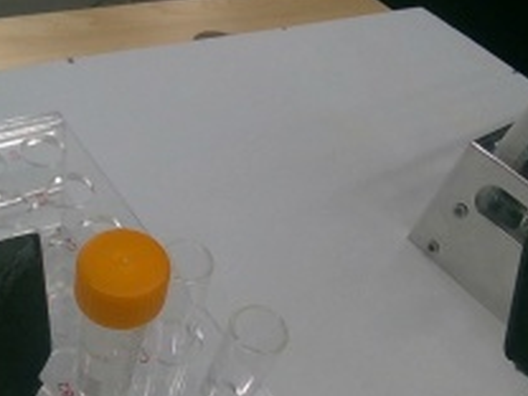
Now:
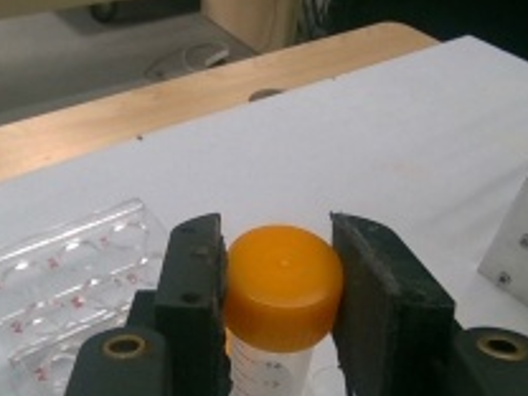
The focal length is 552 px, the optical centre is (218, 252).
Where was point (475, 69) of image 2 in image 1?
[424, 41]
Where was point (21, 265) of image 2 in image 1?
out of view
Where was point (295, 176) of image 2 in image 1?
[235, 122]
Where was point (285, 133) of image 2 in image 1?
[228, 76]
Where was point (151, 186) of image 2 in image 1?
[77, 113]
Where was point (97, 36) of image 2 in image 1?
out of view
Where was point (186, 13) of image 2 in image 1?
out of view
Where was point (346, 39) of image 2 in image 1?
out of view
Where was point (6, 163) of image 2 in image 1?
out of view
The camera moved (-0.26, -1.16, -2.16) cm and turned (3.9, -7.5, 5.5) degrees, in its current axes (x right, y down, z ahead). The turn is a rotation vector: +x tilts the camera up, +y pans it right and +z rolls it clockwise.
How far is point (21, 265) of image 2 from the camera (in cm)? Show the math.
In image 1: out of view, so can't triangulate
Depth by eye: about 22.8 cm
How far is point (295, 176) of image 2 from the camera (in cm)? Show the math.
In image 1: (235, 122)
Lens distortion: small
Without the rotation = (235, 122) rotated by (-3.9, 7.5, -5.5) degrees = (296, 155)
Shift in y = 155 - 176 = -21 px
Pixels from centre = 155 - 252 = -97 px
Depth = (focal length * move down - pixels from centre * move ahead) / shift = (552 * (-1.16) - (-97) * (-2.16)) / (-21) = (-640.32 - 209.52) / (-21) = -849.84 / (-21) = 40.5 cm
